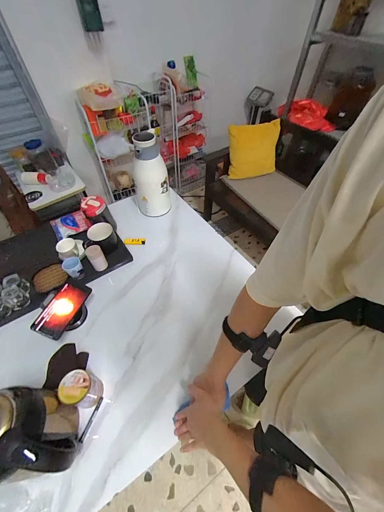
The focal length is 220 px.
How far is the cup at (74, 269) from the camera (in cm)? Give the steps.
Opposite edges: (62, 268), (83, 268)
True size across the line of sight ≈ 7.0 cm
Size in the image = 83 − 62 = 21 px
Distance from the camera = focal length × true size / size in the image = 220 × 7.0 / 21 = 73.3 cm
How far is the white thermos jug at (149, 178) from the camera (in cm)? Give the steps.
Opposite edges: (144, 130), (156, 217)
True size across the line of sight ≈ 35.4 cm
Size in the image = √((156 − 144)² + (217 − 130)²) = 88 px
Distance from the camera = focal length × true size / size in the image = 220 × 35.4 / 88 = 88.5 cm
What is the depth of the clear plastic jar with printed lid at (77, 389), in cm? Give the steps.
Opposite edges: (57, 389), (103, 389)
True size across the line of sight ≈ 11.0 cm
Size in the image = 103 − 57 = 46 px
Distance from the camera = focal length × true size / size in the image = 220 × 11.0 / 46 = 52.6 cm
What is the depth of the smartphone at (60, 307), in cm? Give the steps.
Opposite edges: (83, 284), (44, 336)
True size across the line of sight ≈ 18.2 cm
Size in the image = √((83 − 44)² + (336 − 284)²) = 65 px
Distance from the camera = focal length × true size / size in the image = 220 × 18.2 / 65 = 61.6 cm
